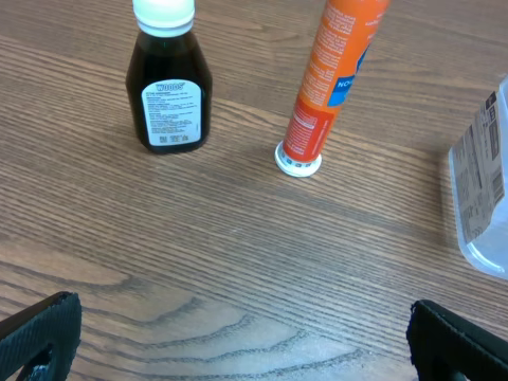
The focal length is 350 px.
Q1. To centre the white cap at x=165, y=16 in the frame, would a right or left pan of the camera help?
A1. left

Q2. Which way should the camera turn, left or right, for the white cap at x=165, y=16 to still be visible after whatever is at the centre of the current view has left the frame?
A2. left

